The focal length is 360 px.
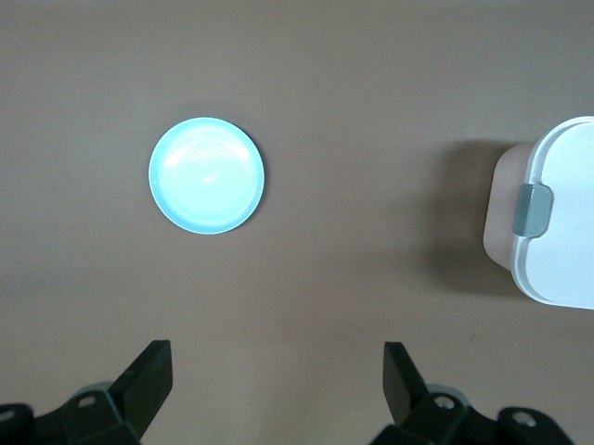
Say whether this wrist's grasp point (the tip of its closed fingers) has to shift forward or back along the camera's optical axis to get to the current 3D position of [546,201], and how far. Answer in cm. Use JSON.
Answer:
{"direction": "forward", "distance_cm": 26.8}

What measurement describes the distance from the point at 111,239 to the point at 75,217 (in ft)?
0.23

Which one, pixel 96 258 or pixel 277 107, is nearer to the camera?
pixel 277 107

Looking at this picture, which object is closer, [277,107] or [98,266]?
[277,107]

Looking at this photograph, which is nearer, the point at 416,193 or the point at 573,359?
the point at 416,193

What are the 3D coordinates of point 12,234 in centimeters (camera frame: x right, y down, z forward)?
(-49.4, 1.3, 61.3)

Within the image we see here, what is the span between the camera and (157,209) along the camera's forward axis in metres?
0.60

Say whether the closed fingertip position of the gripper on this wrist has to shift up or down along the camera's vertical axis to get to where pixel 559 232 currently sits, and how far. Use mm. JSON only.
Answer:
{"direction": "up", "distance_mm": 55}

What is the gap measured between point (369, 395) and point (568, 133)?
1.674 ft

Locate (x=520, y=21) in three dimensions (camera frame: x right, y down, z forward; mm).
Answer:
(338, -315, 548)

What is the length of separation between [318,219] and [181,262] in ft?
0.81

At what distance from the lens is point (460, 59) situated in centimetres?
55.8

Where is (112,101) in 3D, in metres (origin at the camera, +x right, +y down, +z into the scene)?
(-0.302, -0.202, 0.577)

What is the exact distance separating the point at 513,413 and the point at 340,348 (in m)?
0.56

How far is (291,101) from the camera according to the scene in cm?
57.2

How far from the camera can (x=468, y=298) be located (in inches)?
24.27

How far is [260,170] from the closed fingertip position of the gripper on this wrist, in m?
0.44

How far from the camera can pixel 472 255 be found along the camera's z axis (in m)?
0.60

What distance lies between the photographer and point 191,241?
609 millimetres

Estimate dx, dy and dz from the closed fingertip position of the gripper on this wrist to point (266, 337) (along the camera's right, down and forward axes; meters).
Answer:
(-0.048, 0.134, 0.469)

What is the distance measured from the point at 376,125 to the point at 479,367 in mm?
462

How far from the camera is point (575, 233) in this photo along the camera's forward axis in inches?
17.31

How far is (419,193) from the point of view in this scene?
591mm

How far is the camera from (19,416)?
98 mm

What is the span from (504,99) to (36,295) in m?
0.85
